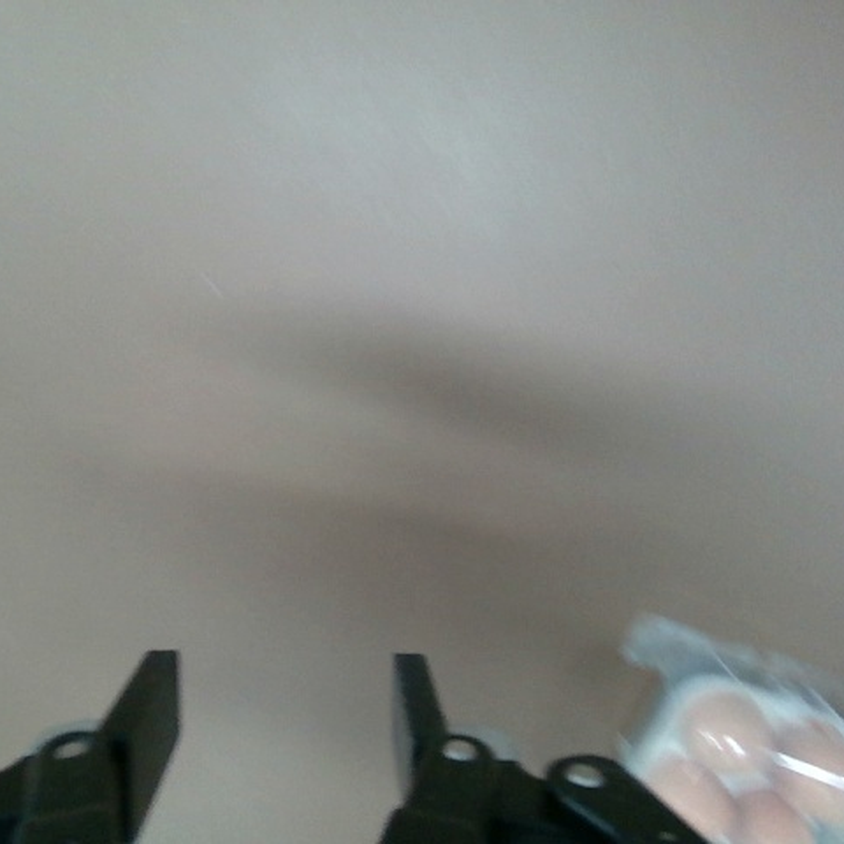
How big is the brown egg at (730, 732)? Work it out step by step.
Real size ~ 4.4 cm
Edges: (684, 738), (769, 727)
Apparent size = sqrt((769 - 684)**2 + (738 - 727)**2) = 86 px
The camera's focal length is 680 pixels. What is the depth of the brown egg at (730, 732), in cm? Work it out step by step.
Depth = focal length * real size / apparent size = 680 * 4.4 / 86 = 34.8 cm
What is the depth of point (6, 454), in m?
0.429
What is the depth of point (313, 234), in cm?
36.4
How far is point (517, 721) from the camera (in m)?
0.427
